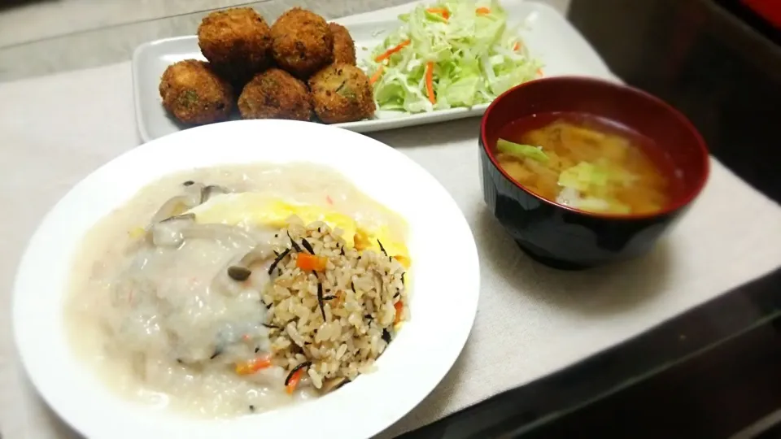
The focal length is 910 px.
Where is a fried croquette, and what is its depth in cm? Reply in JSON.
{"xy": [236, 42], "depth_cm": 54.8}
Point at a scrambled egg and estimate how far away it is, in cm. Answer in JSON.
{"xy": [283, 210], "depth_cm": 46.1}
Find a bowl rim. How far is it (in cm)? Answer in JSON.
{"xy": [638, 93], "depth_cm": 49.8}
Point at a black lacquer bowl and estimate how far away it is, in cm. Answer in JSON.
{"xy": [569, 223], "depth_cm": 43.1}
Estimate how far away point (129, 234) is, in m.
0.453
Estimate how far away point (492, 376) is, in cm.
43.3
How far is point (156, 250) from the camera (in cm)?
43.3
